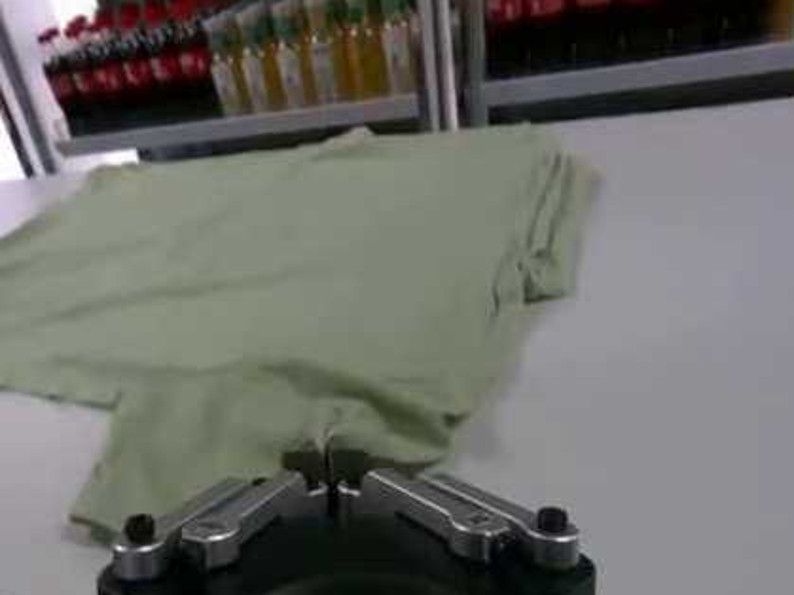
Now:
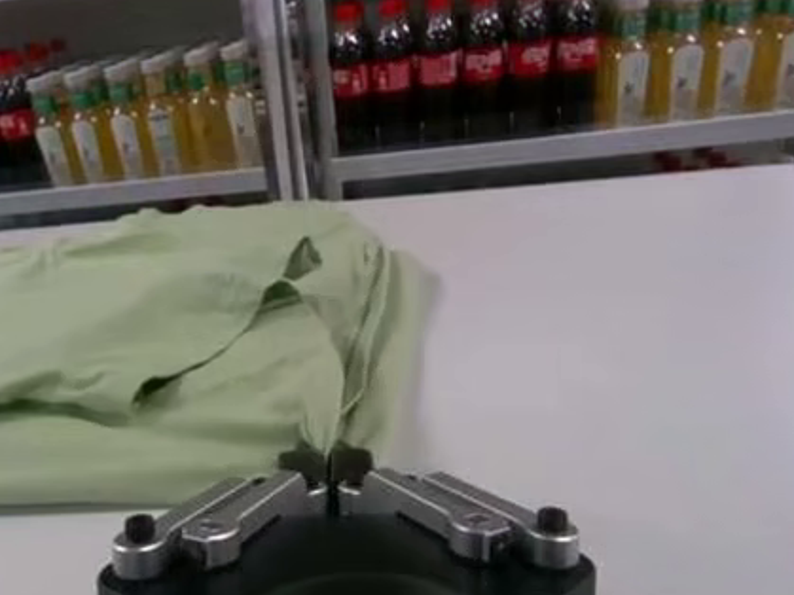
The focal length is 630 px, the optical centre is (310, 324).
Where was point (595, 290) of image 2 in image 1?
[710, 204]
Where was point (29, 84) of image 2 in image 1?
[205, 24]
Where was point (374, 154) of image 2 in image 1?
[525, 77]
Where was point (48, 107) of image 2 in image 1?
[222, 44]
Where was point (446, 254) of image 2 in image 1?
[583, 174]
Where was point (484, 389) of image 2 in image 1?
[601, 275]
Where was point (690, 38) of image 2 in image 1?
out of view
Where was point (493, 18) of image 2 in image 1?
out of view
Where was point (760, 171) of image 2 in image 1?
out of view
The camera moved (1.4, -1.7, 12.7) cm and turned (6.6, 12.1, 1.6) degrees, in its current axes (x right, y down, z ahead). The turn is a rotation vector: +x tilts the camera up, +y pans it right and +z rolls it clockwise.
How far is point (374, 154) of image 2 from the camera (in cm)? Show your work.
Match in image 1: (525, 77)
Lens distortion: small
Corrected for the turn = (525, 77) rotated by (-6.6, -12.1, -1.6) degrees = (374, 163)
Shift in y = 163 - 154 = 9 px, too small to triangulate
Depth ≈ 104.7 cm
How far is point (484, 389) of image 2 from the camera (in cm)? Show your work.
Match in image 1: (601, 275)
Lens distortion: small
Corrected for the turn = (601, 275) rotated by (-6.6, -12.1, -1.6) degrees = (451, 343)
Shift in y = 343 - 389 = -46 px
Pixels from centre = 343 - 324 = 19 px
Depth = (focal length × move down - pixels from centre × move ahead) / shift = (630 × (-1.7) - 19 × 12.7) / (-46) = (-1071 - 241.3) / (-46) = -1312.3 / (-46) = 28.5 cm
